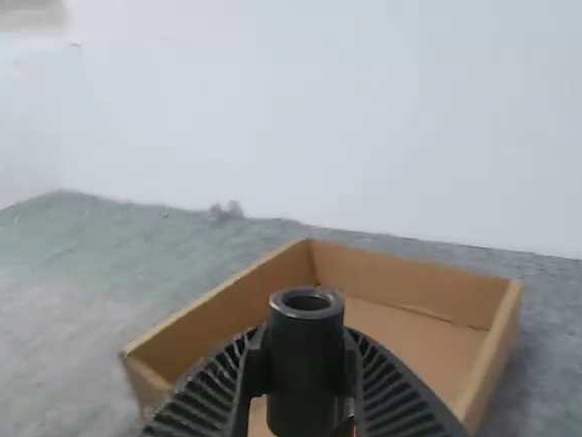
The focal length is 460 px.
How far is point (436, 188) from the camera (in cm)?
37.1
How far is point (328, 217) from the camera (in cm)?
42.8
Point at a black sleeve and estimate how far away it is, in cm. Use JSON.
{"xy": [303, 360], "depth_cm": 11.1}
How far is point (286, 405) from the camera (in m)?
0.115
